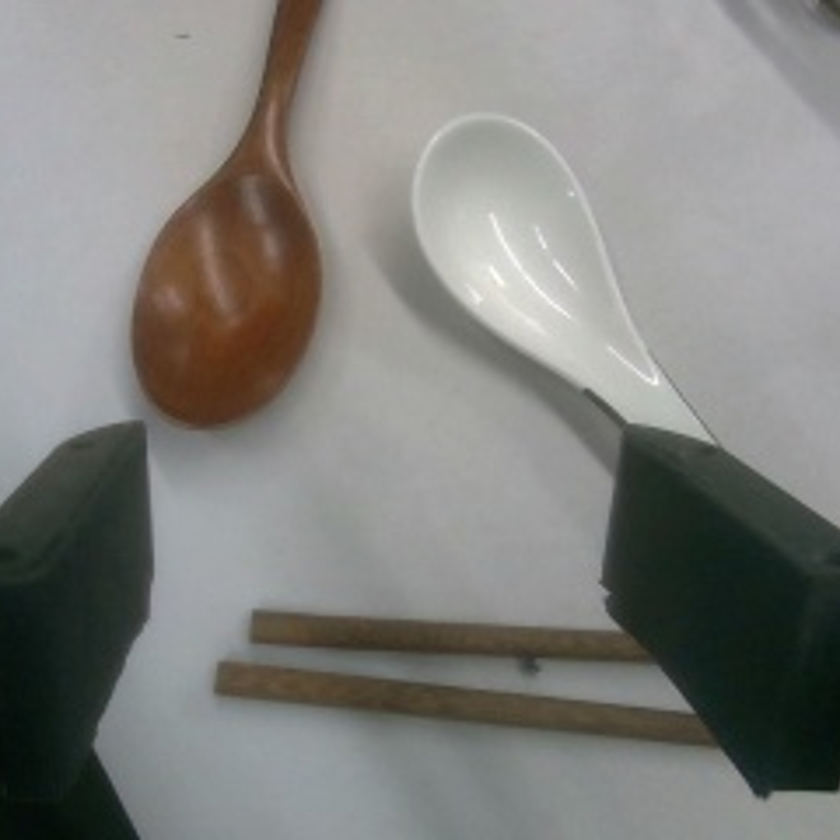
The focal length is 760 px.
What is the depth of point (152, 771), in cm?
15.8
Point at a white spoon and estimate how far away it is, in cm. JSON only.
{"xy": [505, 222], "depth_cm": 17.7}
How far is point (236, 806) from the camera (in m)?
0.156
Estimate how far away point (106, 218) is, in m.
0.190
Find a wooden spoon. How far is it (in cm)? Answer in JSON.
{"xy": [232, 274], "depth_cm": 16.7}
